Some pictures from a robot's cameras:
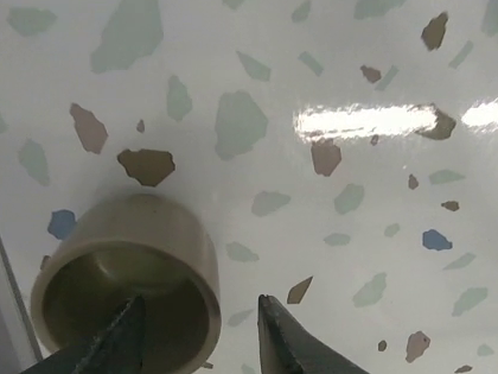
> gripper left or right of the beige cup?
Right
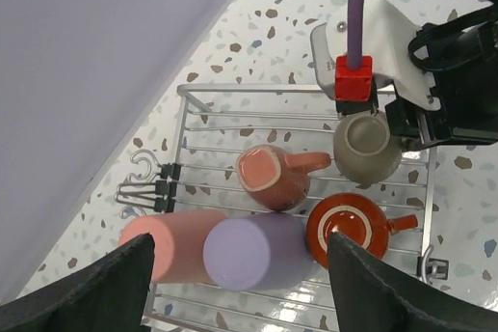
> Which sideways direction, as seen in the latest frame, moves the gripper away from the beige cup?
Left
